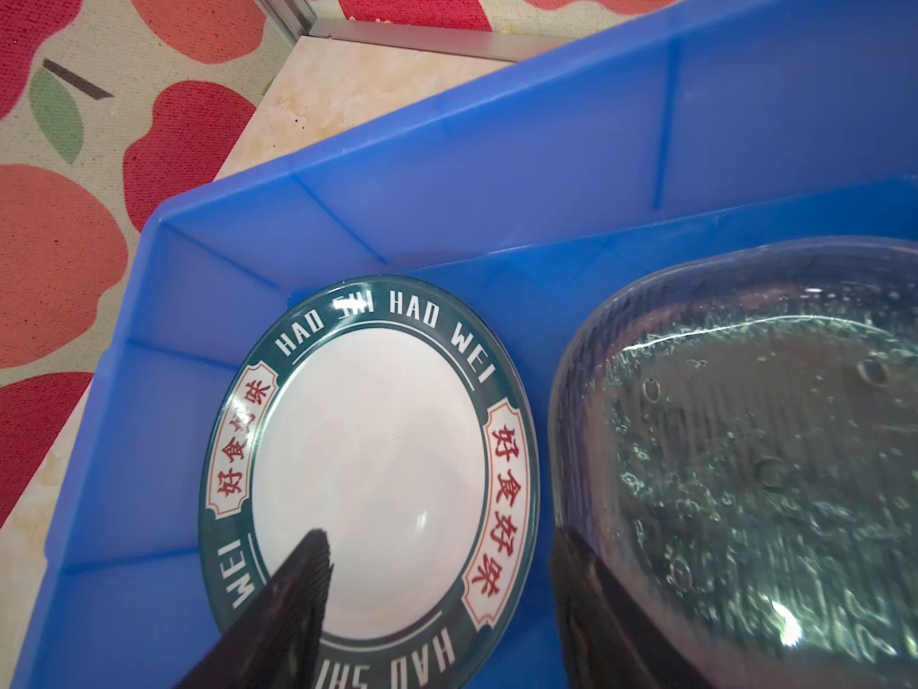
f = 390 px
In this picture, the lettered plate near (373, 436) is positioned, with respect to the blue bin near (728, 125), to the left.
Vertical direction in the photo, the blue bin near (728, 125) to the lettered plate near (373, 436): down.
